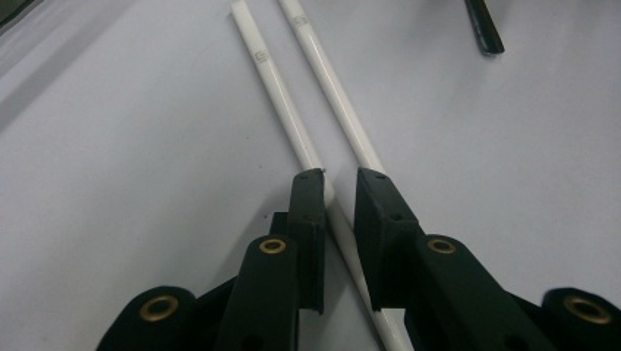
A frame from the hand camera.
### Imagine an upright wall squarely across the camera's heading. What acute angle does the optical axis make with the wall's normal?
70 deg

